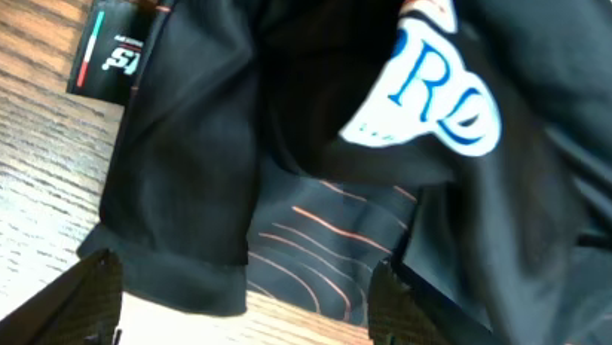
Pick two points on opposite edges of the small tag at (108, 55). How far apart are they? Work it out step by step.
True size: about 3.0 cm
Endpoints: (96, 97), (124, 2)
Size in the image = sqrt((124 - 96)^2 + (97 - 2)^2) = 99 px
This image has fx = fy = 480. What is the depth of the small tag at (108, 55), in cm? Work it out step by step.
Distance from the camera = focal length * true size / size in the image = 480 * 3.0 / 99 = 14.5 cm
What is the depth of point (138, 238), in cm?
12.7
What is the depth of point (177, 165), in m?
0.13
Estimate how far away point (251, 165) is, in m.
0.13
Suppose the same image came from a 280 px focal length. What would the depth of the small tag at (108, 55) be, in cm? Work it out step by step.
Distance from the camera = focal length * true size / size in the image = 280 * 3.0 / 99 = 8.5 cm
